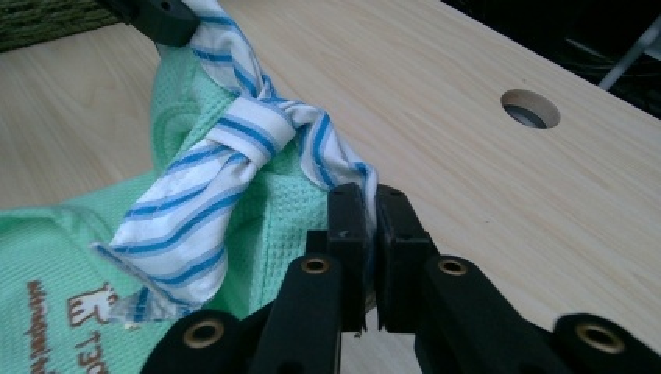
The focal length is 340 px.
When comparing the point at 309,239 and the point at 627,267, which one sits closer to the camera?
the point at 309,239

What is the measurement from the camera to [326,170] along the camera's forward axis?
0.323ft

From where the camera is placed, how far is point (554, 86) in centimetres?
30.8

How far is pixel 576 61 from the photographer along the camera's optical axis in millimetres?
1636

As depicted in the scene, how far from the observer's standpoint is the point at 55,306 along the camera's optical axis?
167mm

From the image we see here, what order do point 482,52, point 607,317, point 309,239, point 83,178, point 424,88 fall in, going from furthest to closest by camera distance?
point 482,52, point 424,88, point 83,178, point 607,317, point 309,239

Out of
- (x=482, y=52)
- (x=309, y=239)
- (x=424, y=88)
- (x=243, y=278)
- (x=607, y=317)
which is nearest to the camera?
(x=309, y=239)

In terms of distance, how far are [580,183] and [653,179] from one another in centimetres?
5.9

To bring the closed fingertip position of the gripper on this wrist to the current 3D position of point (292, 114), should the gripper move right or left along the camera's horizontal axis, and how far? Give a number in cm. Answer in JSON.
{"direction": "left", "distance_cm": 1.9}

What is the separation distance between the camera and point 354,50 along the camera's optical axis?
0.312 metres

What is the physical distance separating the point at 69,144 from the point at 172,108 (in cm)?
14.8

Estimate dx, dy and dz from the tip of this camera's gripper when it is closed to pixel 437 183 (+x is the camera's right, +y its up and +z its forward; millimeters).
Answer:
(64, 9, 118)

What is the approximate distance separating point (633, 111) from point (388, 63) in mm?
218

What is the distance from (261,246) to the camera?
98 millimetres

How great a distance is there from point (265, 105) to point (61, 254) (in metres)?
0.165

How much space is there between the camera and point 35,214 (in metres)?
0.187

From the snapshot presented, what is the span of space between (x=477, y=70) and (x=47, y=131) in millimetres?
346

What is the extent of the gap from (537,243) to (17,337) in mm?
282

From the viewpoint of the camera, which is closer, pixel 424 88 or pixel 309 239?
pixel 309 239

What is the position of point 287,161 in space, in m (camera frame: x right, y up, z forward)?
(-0.013, 0.008, 0.103)

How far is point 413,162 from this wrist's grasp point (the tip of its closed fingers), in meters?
0.139

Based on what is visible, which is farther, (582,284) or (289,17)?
(289,17)

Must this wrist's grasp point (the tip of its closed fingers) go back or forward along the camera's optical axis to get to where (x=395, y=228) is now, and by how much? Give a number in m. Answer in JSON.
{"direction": "back", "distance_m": 0.036}

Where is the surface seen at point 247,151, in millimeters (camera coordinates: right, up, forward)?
(-22, 9, 90)

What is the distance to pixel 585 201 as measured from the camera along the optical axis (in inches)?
9.15

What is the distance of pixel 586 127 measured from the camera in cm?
27.8

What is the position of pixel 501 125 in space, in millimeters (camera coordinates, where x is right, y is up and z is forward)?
(137, 49, 270)
